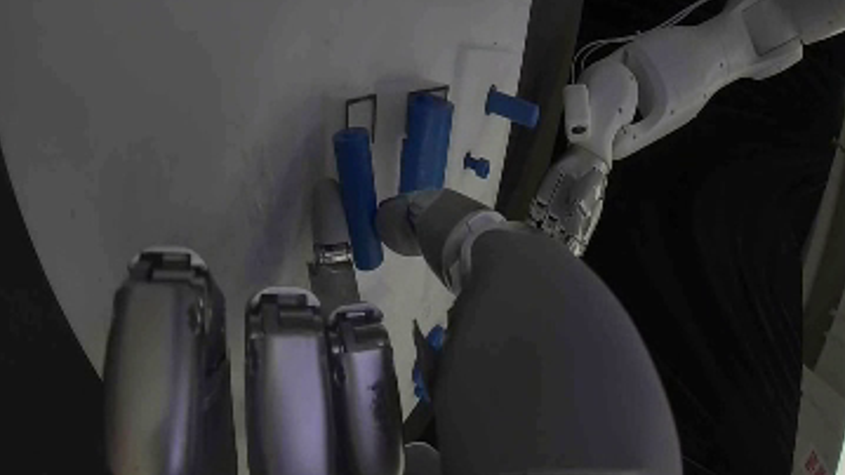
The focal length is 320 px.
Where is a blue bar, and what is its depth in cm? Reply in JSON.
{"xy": [427, 114], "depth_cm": 14.8}
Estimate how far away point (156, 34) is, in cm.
6.7
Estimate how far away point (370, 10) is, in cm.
13.0
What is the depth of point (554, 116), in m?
0.530
